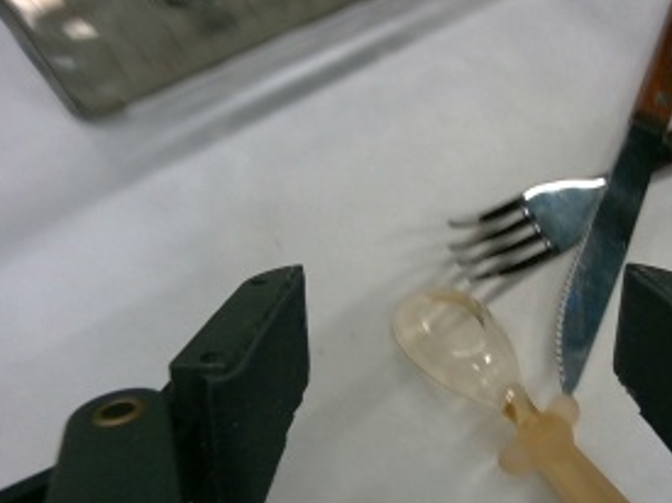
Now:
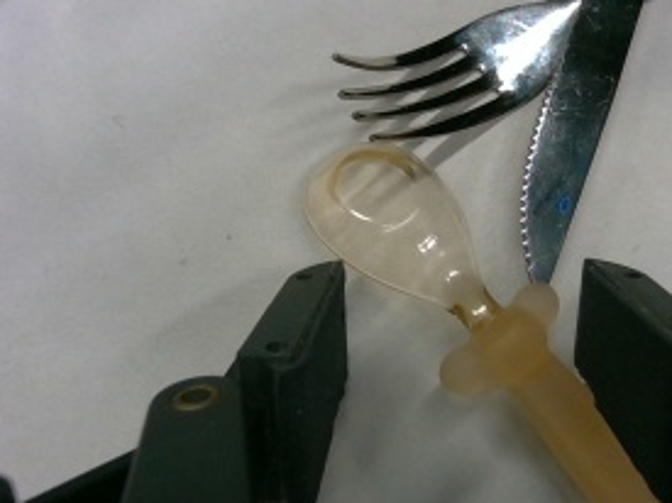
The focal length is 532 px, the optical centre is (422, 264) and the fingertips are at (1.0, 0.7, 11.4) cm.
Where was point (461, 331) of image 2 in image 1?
[509, 426]
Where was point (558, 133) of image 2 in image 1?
[584, 281]
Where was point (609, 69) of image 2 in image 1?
[622, 237]
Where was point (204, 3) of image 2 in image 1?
[341, 162]
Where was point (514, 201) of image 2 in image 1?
[549, 329]
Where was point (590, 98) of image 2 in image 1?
[608, 257]
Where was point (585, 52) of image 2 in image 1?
[606, 223]
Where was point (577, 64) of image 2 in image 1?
[600, 231]
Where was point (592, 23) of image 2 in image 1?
[611, 202]
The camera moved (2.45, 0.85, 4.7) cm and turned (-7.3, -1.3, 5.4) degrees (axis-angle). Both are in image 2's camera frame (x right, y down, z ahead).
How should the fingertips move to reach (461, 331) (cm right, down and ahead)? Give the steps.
Match in image 1: (509, 426)
Lens distortion: small
Without the rotation = (509, 426) rotated by (7.3, 1.3, -5.4) degrees = (530, 346)
Shift in x = 530 - 461 = 69 px
Pixels from centre = 530 - 422 = 108 px
Depth = (focal length * move right - pixels from centre * move ahead) / shift = (532 * 2.45 - 108 * 4.7) / 69 = (1303.4 - 507.6) / 69 = 795.8 / 69 = 11.5 cm
Right of the camera = (x - centre x) * depth / focal length = (461 - 422) * 11.5 / 532 = 0.8 cm
Down from the camera = (y - centre y) * depth / focal length = (331 - 264) * 11.5 / 532 = 1.4 cm
Offset = (right, down, depth) - fingertips = (0.8, 1.4, 11.5) - (1.0, 0.7, 11.4) = (-0.2, 0.7, 0.1) cm
Between the fingers? yes
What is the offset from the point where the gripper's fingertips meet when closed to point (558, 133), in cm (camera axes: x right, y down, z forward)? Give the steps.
Match in image 1: (584, 281)
Lens distortion: small
Without the rotation = (584, 281) rotated by (7.3, 1.3, -5.4) degrees = (596, 197)
Shift in y = 197 - 133 = 64 px
Pixels from centre = 197 - 264 = -67 px
Depth = (focal length * move down - pixels from centre * move ahead) / shift = (532 * 0.85 - (-67) * 4.7) / 64 = (452.2 - (-314.9)) / 64 = 767.1 / 64 = 12.0 cm
Right of the camera = (x - centre x) * depth / focal length = (558 - 422) * 12.0 / 532 = 3.1 cm
Down from the camera = (y - centre y) * depth / focal length = (133 - 264) * 12.0 / 532 = -3.0 cm
Offset = (right, down, depth) - fingertips = (3.1, -3.0, 12.0) - (1.0, 0.7, 11.4) = (2.1, -3.7, 0.6) cm
Between the fingers? no
